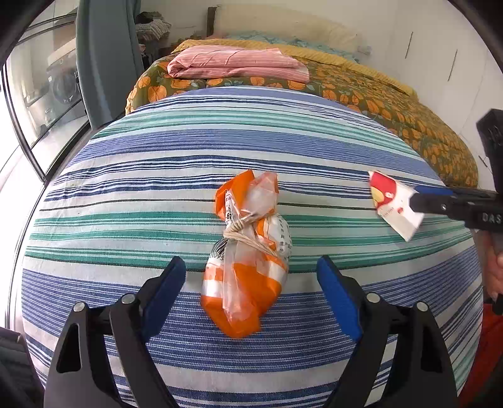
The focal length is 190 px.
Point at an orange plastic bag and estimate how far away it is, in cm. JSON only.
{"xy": [247, 257], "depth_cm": 9.6}
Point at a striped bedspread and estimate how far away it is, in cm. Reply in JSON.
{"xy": [157, 163], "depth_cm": 18.0}
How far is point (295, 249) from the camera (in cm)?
13.7
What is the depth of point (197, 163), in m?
0.184
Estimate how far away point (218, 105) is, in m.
0.278
